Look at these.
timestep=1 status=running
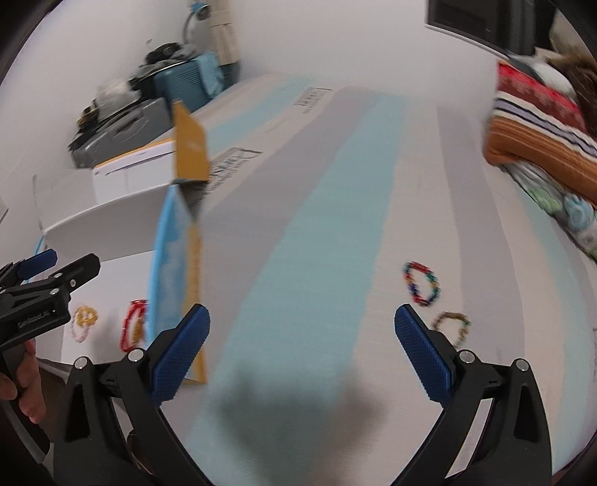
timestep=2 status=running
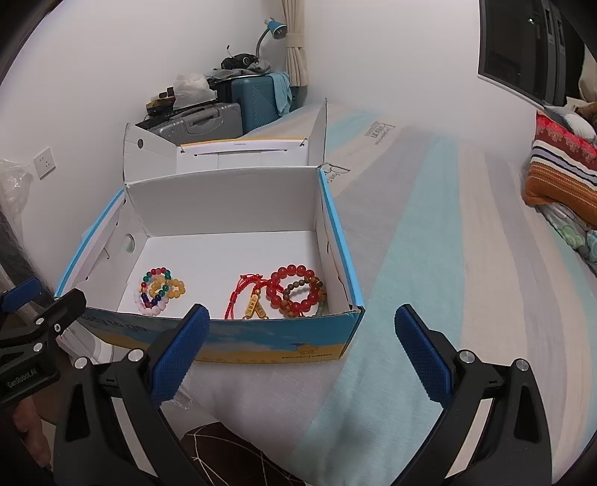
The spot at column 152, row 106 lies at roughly 67.2 cm from the camera.
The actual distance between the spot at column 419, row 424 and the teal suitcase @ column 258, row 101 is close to 123.2 cm.
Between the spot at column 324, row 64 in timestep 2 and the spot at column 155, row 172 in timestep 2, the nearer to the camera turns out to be the spot at column 155, row 172 in timestep 2.
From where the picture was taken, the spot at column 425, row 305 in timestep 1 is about 27.6 cm away.
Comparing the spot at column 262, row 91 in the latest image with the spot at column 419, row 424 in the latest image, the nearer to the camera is the spot at column 419, row 424 in the latest image.
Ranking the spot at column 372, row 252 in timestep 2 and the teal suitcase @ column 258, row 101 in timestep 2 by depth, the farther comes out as the teal suitcase @ column 258, row 101 in timestep 2.
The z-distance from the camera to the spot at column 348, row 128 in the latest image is 91.7 cm.
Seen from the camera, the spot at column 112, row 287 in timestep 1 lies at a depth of 29.0 cm.
